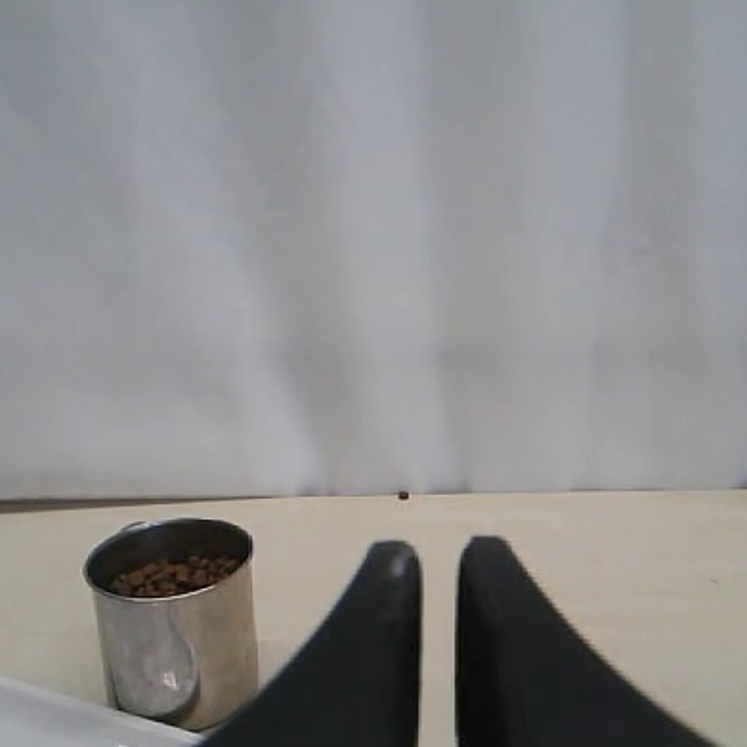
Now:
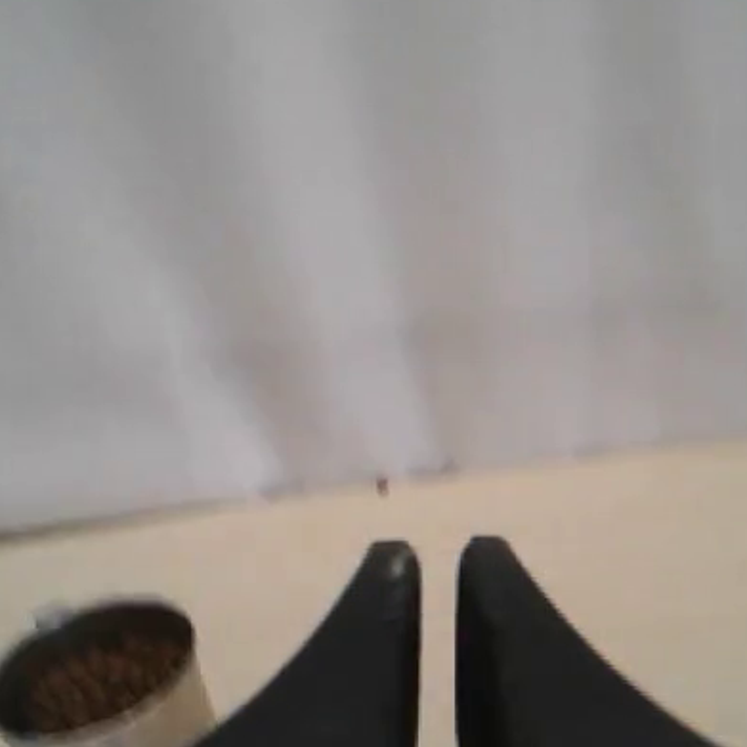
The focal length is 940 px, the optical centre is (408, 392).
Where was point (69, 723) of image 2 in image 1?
[147, 594]
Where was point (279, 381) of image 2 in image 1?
[328, 390]
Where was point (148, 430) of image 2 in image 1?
[213, 421]
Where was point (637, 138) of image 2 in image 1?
[642, 216]
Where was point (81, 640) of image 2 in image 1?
[159, 541]
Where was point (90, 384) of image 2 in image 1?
[172, 375]
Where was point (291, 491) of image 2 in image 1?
[326, 489]
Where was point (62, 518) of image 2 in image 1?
[129, 491]
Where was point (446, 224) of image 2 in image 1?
[480, 270]
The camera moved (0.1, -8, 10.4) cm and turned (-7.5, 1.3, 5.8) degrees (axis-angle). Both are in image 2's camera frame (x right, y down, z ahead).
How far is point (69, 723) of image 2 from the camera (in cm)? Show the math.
In image 1: (147, 594)
Lens distortion: small
Without the rotation = (147, 594) rotated by (7.5, -1.3, -5.8) degrees = (145, 495)
Disparity in y = 495 - 723 = -228 px
Pixels from centre = 495 - 392 = 103 px
Depth = (focal length * move down - pixels from centre * move ahead) / disparity = (940 * (-8) - 103 * 10.4) / (-228) = (-7520 - 1071.2) / (-228) = -8591.2 / (-228) = 37.7 cm
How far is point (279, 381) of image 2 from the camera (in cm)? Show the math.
In image 1: (328, 390)
Lens distortion: small
Without the rotation = (328, 390) rotated by (7.5, -1.3, -5.8) degrees = (300, 276)
Disparity in y = 276 - 381 = -105 px
Pixels from centre = 276 - 392 = -116 px
Depth = (focal length * move down - pixels from centre * move ahead) / disparity = (940 * (-8) - (-116) * 10.4) / (-105) = (-7520 - (-1206.4)) / (-105) = -6313.6 / (-105) = 60.1 cm
